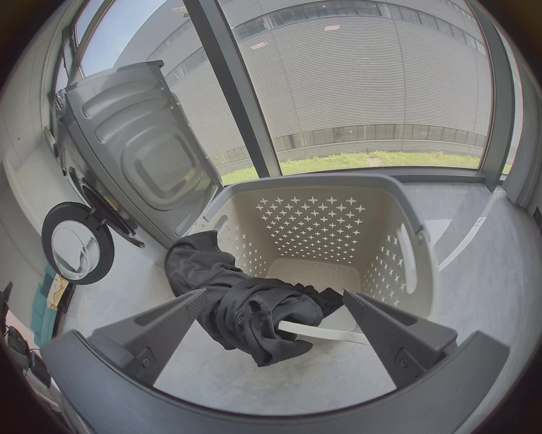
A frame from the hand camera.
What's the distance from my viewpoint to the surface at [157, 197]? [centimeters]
36.7 centimeters.

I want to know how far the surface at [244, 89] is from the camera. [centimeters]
48.7 centimeters.

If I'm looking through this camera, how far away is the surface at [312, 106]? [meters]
0.544 meters.

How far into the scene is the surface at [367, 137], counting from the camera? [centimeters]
57.6 centimeters.

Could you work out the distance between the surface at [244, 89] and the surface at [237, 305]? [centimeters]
71.6 centimeters.

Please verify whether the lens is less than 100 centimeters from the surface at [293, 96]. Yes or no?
Yes.

